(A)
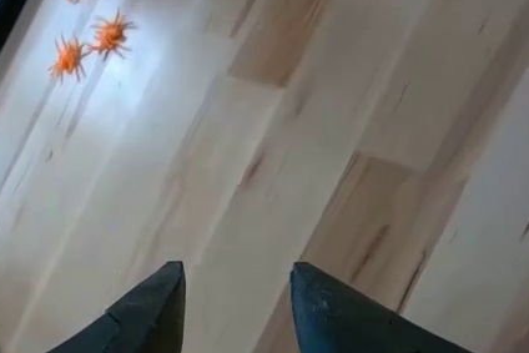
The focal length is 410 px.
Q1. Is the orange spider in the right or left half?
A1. left

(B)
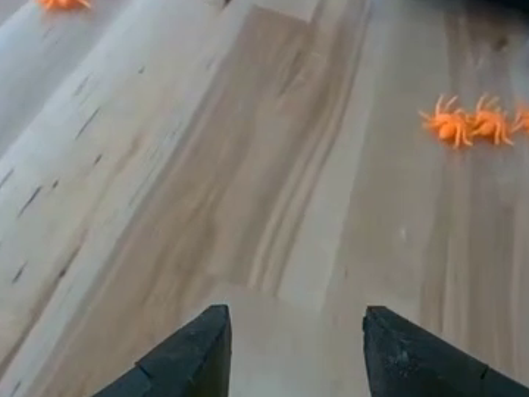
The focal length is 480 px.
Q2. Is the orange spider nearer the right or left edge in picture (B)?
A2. right

